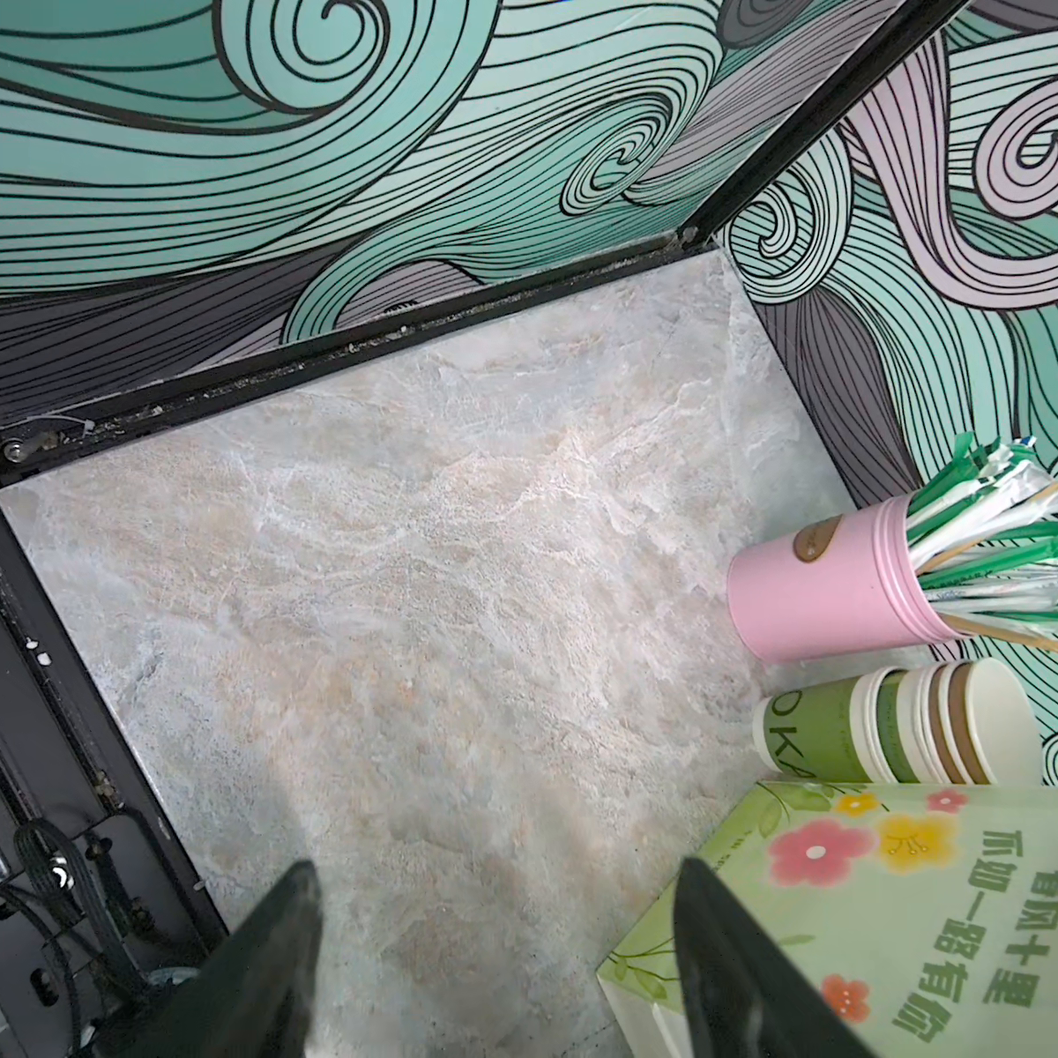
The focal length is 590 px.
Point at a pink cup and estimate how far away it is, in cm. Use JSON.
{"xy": [824, 592], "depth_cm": 46.4}
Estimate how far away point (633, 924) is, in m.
0.41
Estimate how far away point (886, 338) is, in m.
0.64
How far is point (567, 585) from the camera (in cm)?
45.9
